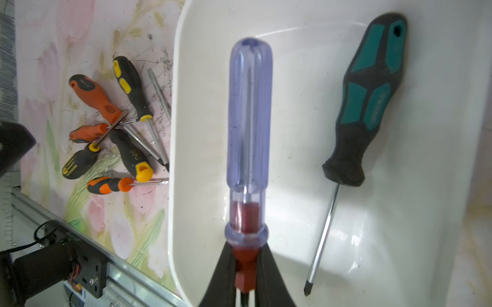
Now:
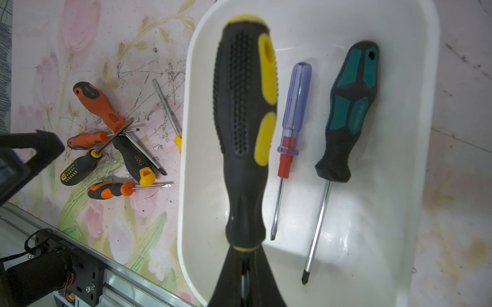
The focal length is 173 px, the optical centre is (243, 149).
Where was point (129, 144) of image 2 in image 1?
[125, 137]
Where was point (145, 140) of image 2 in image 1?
[144, 133]
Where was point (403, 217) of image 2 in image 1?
[434, 237]
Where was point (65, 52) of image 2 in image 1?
[63, 43]
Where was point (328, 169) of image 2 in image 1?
[337, 170]
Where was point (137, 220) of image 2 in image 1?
[136, 216]
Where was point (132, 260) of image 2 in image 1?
[132, 255]
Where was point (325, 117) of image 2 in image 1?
[336, 109]
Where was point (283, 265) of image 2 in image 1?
[285, 272]
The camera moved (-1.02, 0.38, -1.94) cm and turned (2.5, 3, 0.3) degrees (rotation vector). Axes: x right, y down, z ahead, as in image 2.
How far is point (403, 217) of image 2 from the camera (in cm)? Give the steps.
Match in image 1: (434, 237)
Lens distortion: small, but non-square pixels can throw off triangulation
Depth ≈ 10.2 cm
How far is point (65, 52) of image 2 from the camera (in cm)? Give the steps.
Match in image 1: (63, 43)
Lens distortion: small, but non-square pixels can throw off triangulation
Depth ≈ 32.3 cm
